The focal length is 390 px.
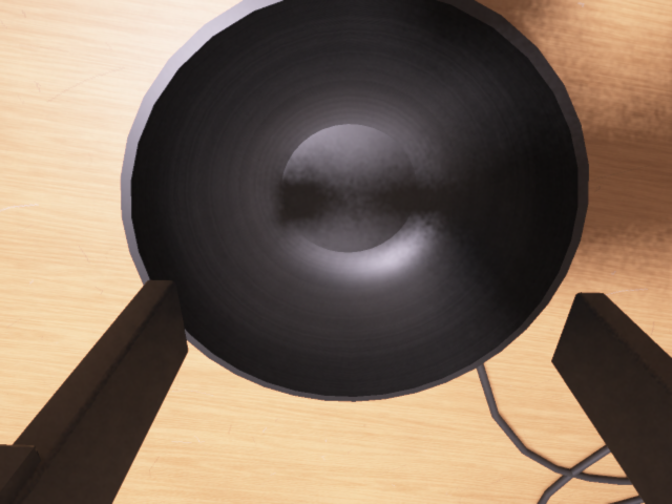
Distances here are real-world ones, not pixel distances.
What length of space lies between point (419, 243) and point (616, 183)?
8.7 centimetres

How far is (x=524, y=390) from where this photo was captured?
0.23 m

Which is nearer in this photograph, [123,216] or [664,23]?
[123,216]

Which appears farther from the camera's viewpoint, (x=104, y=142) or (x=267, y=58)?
(x=104, y=142)

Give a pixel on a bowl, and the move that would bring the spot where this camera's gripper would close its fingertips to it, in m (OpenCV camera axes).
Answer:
(356, 191), offset (-0.001, -0.044, 0.063)

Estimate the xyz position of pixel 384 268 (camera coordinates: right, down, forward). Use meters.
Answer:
(0.023, 0.008, 0.182)

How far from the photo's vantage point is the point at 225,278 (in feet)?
0.53

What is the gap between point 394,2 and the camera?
0.10m

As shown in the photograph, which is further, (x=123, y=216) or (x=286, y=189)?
(x=286, y=189)

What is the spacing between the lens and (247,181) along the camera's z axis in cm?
16.0

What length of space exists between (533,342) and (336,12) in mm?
189

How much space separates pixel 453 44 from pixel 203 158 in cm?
8.9

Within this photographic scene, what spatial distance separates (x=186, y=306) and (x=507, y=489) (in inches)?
10.52

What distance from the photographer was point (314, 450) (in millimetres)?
258

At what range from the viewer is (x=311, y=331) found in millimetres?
175

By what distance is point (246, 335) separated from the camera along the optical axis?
162 millimetres

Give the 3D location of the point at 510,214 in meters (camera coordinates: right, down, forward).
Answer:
(0.065, -0.014, 0.147)

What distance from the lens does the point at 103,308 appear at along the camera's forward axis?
0.659 feet
